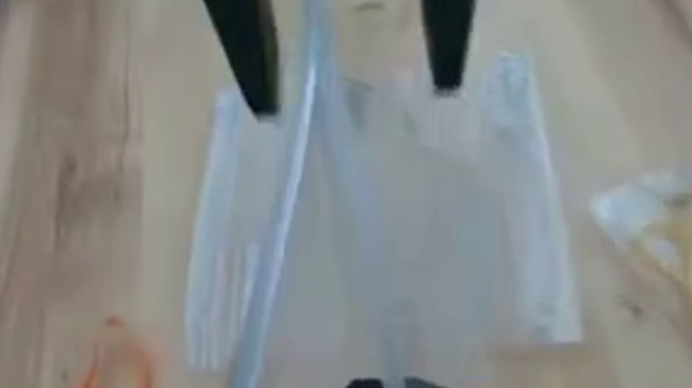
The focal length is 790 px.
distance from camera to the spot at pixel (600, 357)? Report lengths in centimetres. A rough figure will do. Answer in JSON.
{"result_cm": 28}
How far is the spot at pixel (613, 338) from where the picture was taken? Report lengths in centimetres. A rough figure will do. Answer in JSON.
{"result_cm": 29}
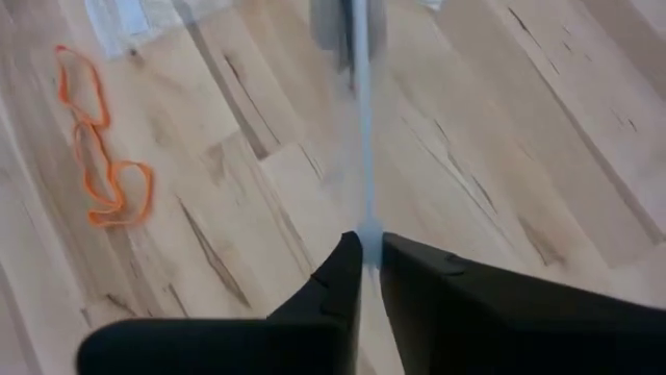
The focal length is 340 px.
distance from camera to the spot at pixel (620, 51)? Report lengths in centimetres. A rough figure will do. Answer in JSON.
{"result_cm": 25}
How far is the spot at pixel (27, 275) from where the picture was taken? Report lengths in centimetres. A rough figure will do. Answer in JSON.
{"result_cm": 27}
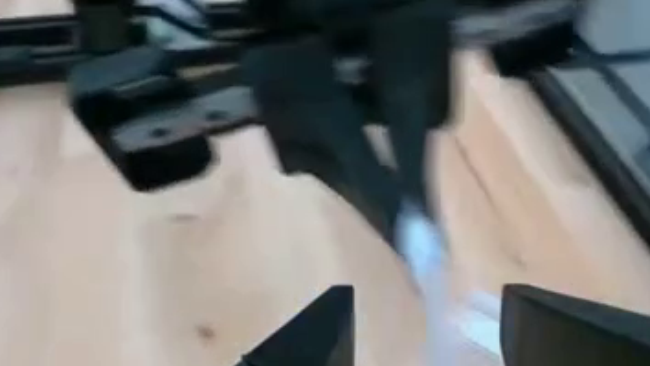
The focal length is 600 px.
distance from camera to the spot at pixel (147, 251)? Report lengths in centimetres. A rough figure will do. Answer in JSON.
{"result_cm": 41}
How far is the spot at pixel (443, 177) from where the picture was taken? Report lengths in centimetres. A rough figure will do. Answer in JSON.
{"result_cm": 47}
